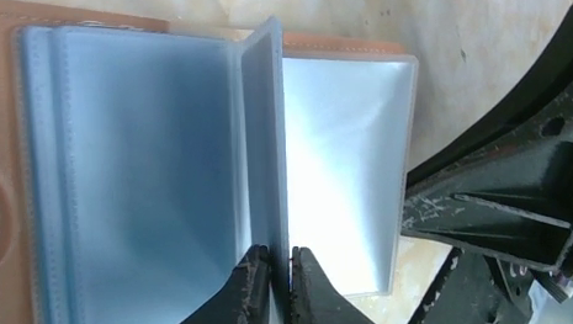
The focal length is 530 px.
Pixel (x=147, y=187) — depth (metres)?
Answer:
around 0.16 m
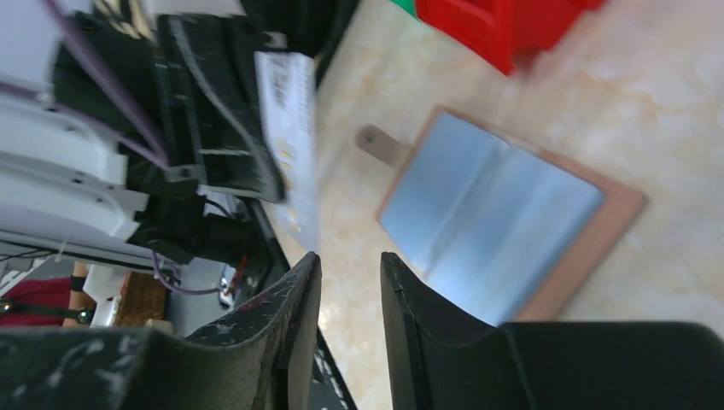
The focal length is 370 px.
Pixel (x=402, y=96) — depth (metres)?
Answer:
around 0.33 m
